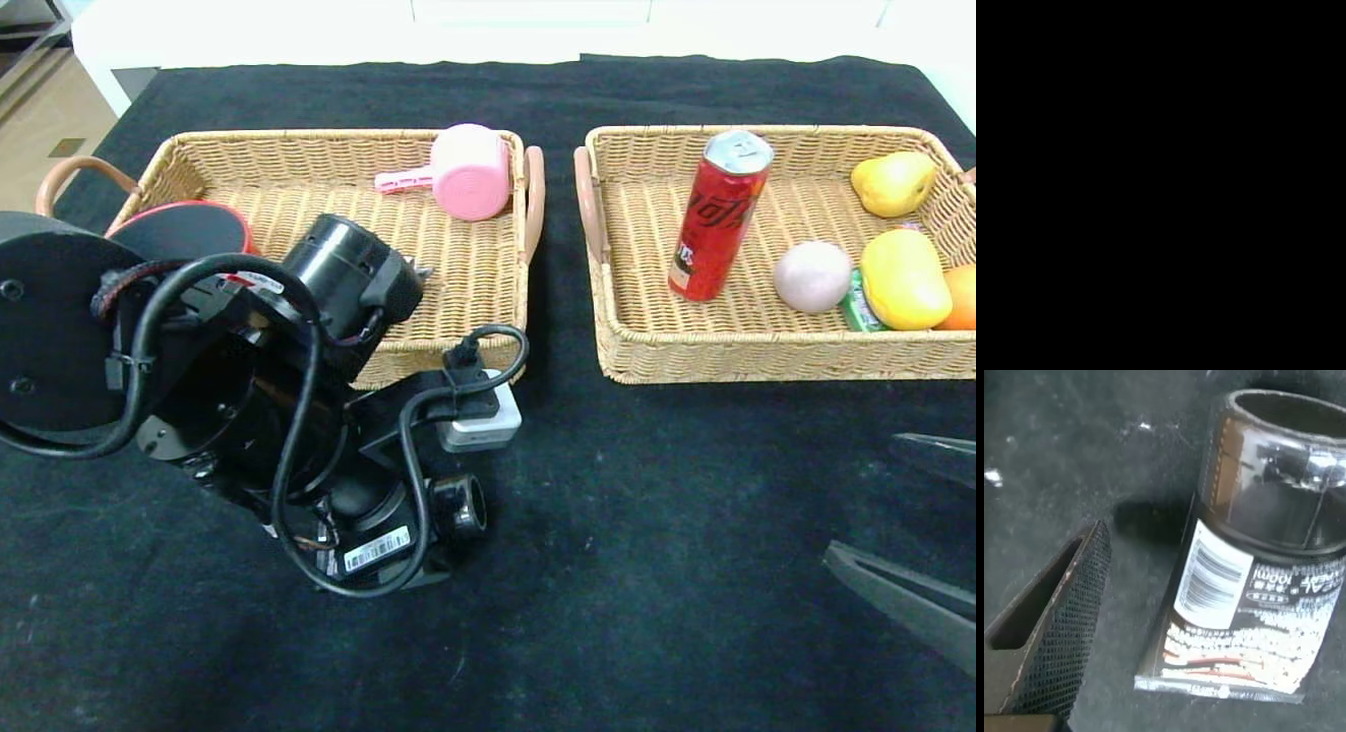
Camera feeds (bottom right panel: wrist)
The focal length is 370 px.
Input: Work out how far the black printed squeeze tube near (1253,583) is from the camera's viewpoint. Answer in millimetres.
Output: 101 mm.
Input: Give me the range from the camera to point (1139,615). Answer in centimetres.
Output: 15 cm.
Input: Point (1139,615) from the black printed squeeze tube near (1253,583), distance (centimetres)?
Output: 7 cm.
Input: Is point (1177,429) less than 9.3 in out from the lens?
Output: Yes.
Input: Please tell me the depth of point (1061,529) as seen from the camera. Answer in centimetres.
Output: 14 cm.
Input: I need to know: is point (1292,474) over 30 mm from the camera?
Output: Yes.
